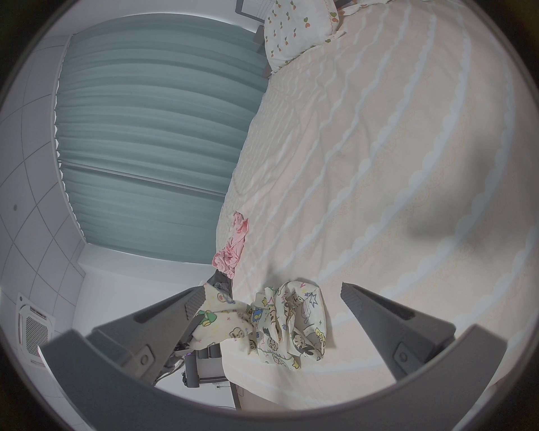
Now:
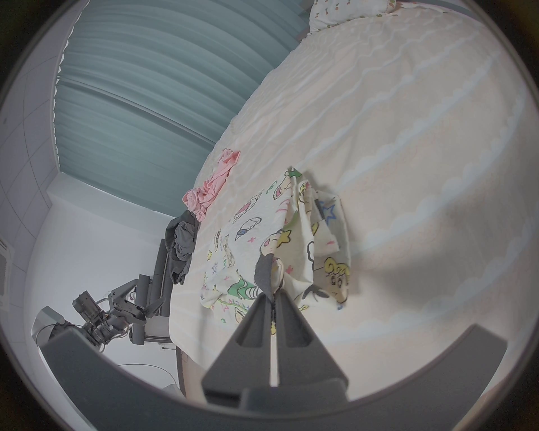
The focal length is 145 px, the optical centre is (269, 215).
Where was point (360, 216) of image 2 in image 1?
[331, 304]
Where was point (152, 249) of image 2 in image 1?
hidden
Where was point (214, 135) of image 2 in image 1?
[221, 187]
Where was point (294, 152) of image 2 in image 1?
[288, 241]
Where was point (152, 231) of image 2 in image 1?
[187, 280]
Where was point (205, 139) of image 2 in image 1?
[213, 193]
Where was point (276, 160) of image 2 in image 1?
[277, 243]
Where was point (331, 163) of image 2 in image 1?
[312, 260]
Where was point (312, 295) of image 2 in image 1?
[304, 353]
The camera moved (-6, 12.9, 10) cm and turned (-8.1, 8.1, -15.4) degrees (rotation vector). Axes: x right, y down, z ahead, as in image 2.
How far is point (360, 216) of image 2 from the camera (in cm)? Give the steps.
Match in image 1: (331, 304)
Lens distortion: too large to triangulate
Estimated depth ≈ 13.1 cm
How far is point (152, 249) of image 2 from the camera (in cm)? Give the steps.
Match in image 1: hidden, so can't triangulate
Estimated depth ≈ 189.4 cm
